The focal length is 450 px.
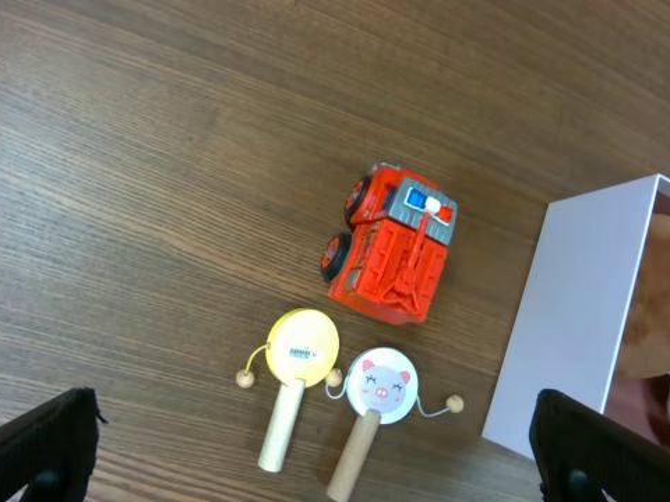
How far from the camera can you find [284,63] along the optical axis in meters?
0.317

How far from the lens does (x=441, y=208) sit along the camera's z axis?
25.9 cm

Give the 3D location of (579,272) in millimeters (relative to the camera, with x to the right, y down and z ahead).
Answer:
(163, 14, 307)

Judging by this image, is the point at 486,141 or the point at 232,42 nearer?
the point at 232,42

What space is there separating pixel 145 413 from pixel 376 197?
19.0 centimetres

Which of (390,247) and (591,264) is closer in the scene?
(390,247)

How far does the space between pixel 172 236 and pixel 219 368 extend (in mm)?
88

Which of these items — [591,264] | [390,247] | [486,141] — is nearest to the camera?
[390,247]

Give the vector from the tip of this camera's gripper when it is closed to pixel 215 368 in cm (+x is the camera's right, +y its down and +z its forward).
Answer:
(-7.0, 4.0, 18.5)

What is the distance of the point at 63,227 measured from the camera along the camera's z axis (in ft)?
0.863

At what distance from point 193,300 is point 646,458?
253 mm

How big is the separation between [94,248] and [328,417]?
7.17 inches

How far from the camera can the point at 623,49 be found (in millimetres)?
417

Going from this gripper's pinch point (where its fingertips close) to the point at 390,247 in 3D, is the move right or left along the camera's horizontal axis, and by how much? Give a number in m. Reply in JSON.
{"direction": "right", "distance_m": 0.034}

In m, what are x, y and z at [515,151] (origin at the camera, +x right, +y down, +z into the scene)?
(0.144, -0.080, 0.368)

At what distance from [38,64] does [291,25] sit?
166mm

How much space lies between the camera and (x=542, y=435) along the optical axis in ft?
0.304

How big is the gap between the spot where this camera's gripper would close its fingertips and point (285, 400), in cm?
18.9

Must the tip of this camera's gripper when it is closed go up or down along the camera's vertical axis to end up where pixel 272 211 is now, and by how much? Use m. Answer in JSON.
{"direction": "up", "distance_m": 0.061}

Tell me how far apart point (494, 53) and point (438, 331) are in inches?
9.05

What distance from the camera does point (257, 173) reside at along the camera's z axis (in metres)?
0.302

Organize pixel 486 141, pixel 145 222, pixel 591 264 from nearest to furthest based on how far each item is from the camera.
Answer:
pixel 145 222, pixel 591 264, pixel 486 141

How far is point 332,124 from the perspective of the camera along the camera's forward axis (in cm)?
32.3

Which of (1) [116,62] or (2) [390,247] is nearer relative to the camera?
(2) [390,247]

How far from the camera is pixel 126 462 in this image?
10.20 inches

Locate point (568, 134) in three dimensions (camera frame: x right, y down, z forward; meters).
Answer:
(0.196, -0.098, 0.386)

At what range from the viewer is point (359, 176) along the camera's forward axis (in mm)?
324
